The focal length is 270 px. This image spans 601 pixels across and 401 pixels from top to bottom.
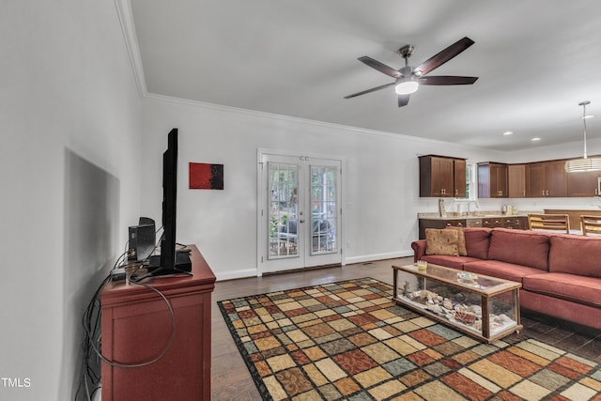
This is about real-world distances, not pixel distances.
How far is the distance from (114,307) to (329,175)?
428 cm

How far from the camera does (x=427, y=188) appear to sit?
5.92m

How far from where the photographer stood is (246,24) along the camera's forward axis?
2.23 metres

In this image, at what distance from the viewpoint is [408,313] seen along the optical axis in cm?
291

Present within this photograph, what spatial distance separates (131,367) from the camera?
1.05 m

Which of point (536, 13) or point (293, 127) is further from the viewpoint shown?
point (293, 127)

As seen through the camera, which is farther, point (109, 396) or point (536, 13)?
point (536, 13)

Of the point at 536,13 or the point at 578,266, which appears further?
the point at 578,266

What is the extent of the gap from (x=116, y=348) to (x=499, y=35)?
342cm

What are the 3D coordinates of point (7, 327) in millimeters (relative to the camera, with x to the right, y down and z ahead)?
(-718, 310, 650)

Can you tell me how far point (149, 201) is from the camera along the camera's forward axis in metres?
3.63

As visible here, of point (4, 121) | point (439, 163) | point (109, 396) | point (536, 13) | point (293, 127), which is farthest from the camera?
point (439, 163)

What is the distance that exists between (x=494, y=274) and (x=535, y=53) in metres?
2.31

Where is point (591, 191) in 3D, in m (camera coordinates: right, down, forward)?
(6.63, -0.21, 6.06)

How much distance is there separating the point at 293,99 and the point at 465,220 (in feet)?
15.6

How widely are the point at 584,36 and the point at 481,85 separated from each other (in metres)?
1.06

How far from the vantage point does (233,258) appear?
417 cm

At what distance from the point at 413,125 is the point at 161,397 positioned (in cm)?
535

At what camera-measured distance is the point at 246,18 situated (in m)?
2.15

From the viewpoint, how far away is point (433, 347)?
87.3 inches

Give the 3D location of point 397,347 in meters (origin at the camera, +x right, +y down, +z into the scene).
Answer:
(0.81, 1.23, 2.22)

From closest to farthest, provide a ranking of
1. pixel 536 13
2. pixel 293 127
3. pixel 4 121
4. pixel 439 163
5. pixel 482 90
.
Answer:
1. pixel 4 121
2. pixel 536 13
3. pixel 482 90
4. pixel 293 127
5. pixel 439 163

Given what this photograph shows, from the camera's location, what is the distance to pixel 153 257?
4.88 feet
